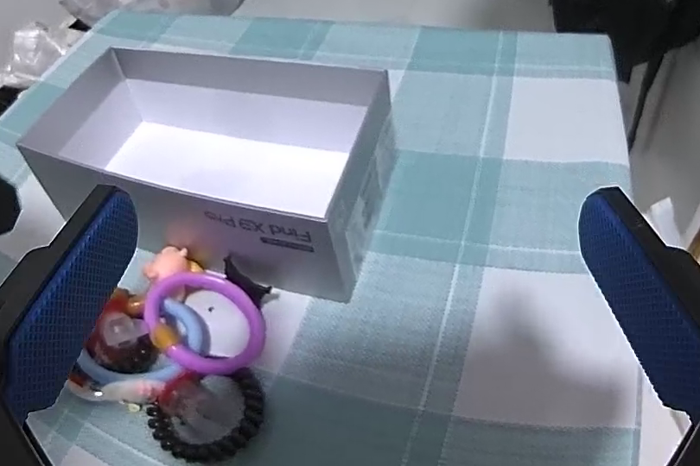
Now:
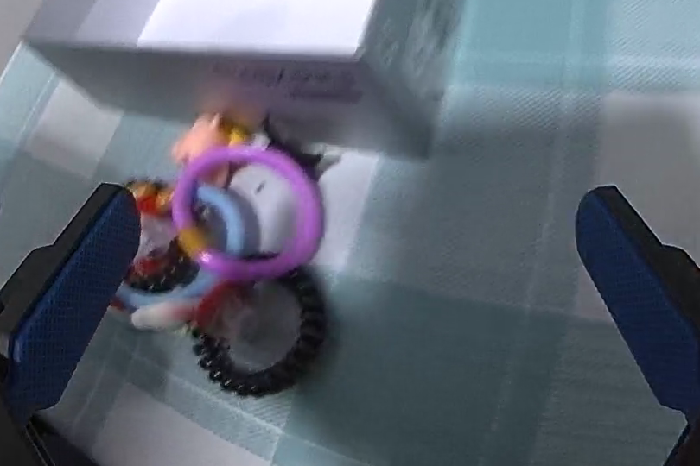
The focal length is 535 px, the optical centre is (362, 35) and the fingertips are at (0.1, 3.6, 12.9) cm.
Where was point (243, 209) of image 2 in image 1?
[199, 321]
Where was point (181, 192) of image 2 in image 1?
[152, 301]
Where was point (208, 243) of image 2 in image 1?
[176, 339]
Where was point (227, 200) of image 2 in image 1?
[187, 313]
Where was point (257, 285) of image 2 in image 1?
[208, 378]
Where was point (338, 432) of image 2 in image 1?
out of view
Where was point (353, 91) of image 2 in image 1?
[310, 244]
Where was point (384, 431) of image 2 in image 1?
out of view
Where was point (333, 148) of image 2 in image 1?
[275, 287]
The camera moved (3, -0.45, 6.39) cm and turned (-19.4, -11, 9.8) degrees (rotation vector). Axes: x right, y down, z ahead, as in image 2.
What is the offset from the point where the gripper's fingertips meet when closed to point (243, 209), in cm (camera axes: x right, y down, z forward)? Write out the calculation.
Match in image 1: (199, 321)
Lens distortion: too large to triangulate
Depth ~ 17.9 cm
Right of the camera ~ -4.2 cm
Down from the camera ~ 6.2 cm
Offset = (right, down, depth) - fingertips = (-4.2, 6.2, 17.9) - (0.1, 3.6, 12.9) = (-4.3, 2.6, 5.0) cm
Between the fingers? no
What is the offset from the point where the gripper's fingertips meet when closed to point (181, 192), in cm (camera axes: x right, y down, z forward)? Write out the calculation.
Match in image 1: (152, 301)
Lens distortion: too large to triangulate
Depth ~ 17.4 cm
Right of the camera ~ -6.3 cm
Down from the camera ~ 5.5 cm
Offset = (right, down, depth) - fingertips = (-6.3, 5.5, 17.4) - (0.1, 3.6, 12.9) = (-6.4, 1.9, 4.5) cm
Between the fingers? no
